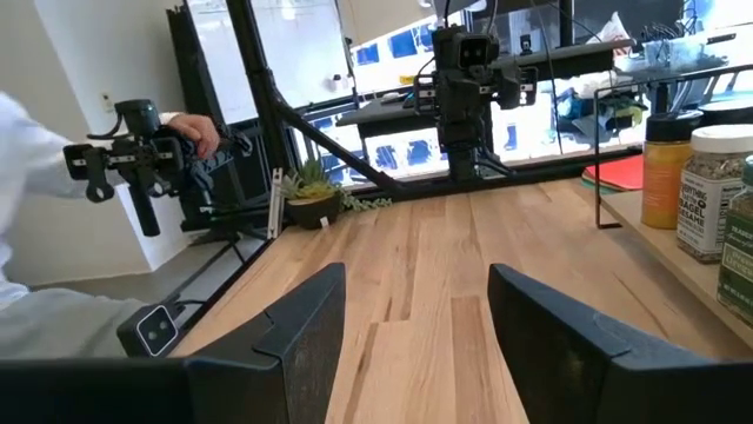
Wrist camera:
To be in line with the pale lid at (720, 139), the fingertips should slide 25.1 cm right.
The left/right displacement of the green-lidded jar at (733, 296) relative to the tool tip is 23.3 cm right.
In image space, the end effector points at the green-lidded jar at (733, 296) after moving down.
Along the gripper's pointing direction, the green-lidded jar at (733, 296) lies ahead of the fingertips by 13.2 cm.
